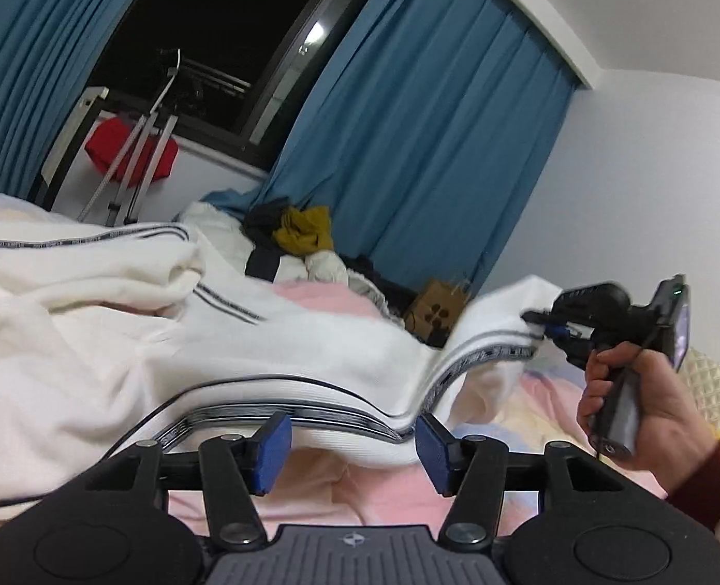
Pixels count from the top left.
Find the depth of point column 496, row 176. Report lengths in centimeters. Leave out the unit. 214.0
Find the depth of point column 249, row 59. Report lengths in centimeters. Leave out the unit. 169.5
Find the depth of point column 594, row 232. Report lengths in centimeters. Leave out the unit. 187.8
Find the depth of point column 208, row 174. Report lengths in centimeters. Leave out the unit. 167.3
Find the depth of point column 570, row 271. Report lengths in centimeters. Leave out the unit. 194.4
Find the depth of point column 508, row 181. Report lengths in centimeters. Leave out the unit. 218.3
